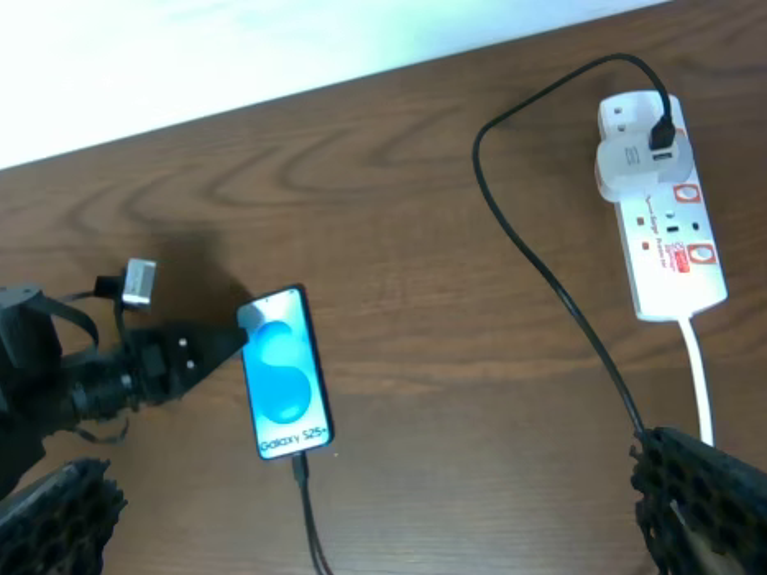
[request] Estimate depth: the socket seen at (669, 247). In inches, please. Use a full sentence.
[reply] The distance between the lens and the socket seen at (669, 247) is 17.0 inches.
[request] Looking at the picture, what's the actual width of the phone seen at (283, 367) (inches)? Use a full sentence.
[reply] The real width of the phone seen at (283, 367) is roughly 3.1 inches.
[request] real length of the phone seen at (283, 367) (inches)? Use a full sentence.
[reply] End to end, the phone seen at (283, 367) spans about 6.1 inches.
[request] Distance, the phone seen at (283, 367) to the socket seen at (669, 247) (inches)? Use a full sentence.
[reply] From the phone seen at (283, 367) to the socket seen at (669, 247) it is 14.0 inches.
